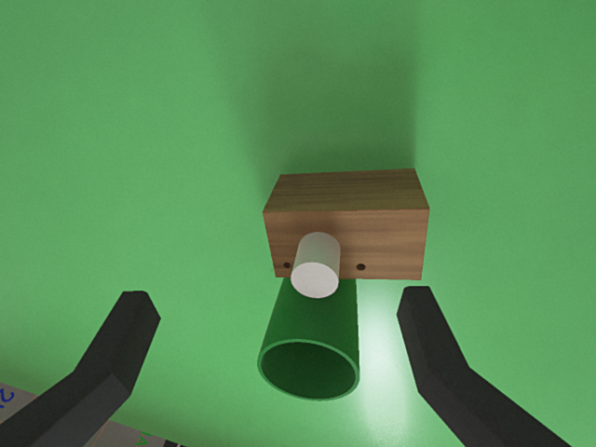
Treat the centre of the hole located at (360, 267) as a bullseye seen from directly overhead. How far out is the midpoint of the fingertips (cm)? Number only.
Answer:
4
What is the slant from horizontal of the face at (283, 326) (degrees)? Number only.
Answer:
89
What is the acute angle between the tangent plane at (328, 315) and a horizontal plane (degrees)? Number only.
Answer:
89
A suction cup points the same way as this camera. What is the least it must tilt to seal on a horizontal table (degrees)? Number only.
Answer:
34
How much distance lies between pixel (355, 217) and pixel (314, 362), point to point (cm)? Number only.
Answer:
10
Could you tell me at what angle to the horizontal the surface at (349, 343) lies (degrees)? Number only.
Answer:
89
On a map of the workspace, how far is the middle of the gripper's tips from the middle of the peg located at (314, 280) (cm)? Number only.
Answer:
2
